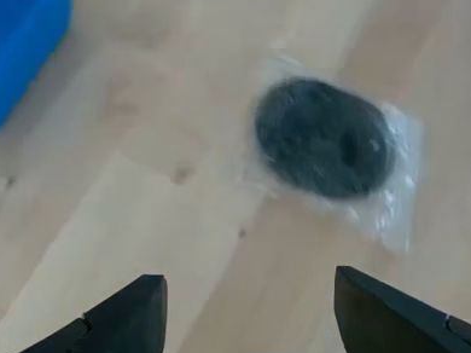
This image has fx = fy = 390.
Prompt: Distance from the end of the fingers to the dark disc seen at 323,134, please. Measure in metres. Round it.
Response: 0.17 m

